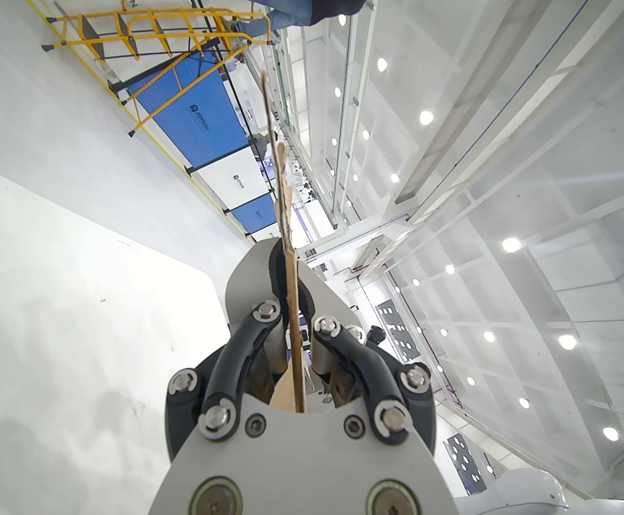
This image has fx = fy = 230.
Would point [411, 115] be farther from the viewpoint than point [86, 52]? Yes or no?
Answer: yes
distance from camera to point [176, 152]? I need it in centimeters. A rough figure will do. Spell it out.
Answer: three hundred fourteen centimetres
Measure point [86, 52] to point [501, 194], straight line. I need it in centimeters. A rough figure will do. Spell it out.
Answer: five hundred two centimetres
How far does the camera sit from point [501, 194]? I need it in centimeters. A rough figure will do. Spell it out.
Answer: three hundred sixteen centimetres
Where along the depth axis is point [229, 153], counting from the camera? I need it in centimeters. A rough figure will do. Spell it out.
Answer: three hundred forty-seven centimetres
